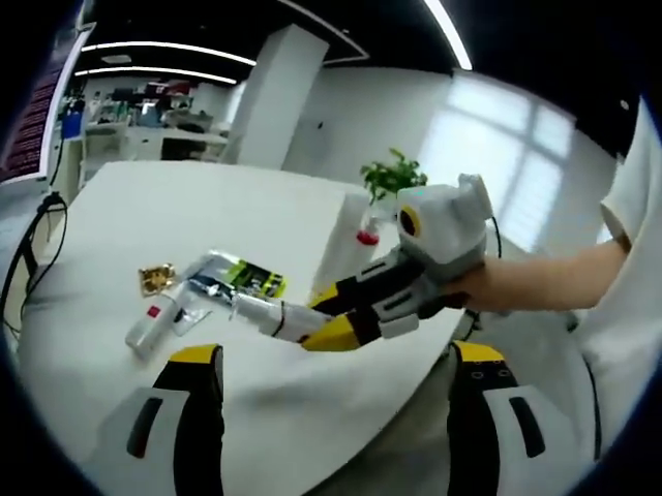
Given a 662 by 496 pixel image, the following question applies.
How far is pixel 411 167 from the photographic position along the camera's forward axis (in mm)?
1121

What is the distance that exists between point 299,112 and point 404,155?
5.292 ft

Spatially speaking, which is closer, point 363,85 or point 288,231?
point 288,231

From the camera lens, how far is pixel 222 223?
47.0cm

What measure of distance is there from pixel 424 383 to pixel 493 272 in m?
0.233

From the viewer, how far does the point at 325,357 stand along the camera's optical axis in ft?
0.870

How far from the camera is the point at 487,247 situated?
1.999 m

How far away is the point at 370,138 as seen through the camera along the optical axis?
9.117ft

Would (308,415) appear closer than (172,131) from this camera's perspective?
Yes

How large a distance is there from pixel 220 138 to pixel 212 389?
9.192ft

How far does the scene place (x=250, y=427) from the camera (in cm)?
14.7

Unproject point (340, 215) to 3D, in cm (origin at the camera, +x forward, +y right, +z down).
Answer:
(27.0, 0.6, -3.9)

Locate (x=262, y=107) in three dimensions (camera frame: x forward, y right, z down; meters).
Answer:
(2.335, -0.959, -1.813)

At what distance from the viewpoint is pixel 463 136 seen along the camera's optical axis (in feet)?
6.580

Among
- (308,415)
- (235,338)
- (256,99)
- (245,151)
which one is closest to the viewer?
(308,415)

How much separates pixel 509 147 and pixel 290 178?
234.8cm

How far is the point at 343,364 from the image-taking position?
0.263m

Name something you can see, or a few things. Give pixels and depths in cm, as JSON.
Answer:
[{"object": "green-and-black sachet", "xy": [240, 276], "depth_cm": 33.7}, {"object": "white tube", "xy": [155, 322], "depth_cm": 17.2}, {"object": "gold packet", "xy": [158, 276], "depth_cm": 25.4}, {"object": "table", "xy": [155, 206], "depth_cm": 41.3}, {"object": "potted plant", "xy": [391, 176], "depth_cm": 102.9}]
